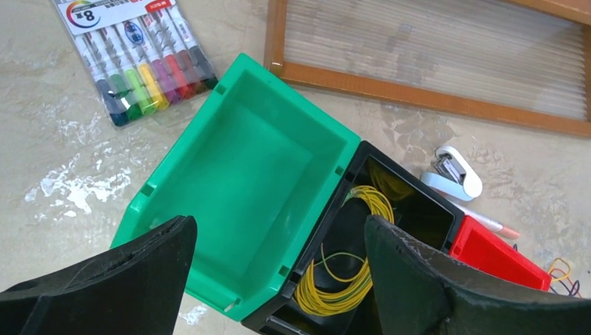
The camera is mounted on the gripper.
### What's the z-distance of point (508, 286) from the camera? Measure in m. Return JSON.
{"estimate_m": 0.072}

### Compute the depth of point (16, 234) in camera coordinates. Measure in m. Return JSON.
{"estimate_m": 0.267}

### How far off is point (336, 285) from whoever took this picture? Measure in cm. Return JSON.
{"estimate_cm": 33.8}

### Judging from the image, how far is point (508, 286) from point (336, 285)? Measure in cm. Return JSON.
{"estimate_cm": 28.1}

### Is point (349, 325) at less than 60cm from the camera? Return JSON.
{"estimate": true}

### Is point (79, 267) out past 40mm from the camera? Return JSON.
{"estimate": true}

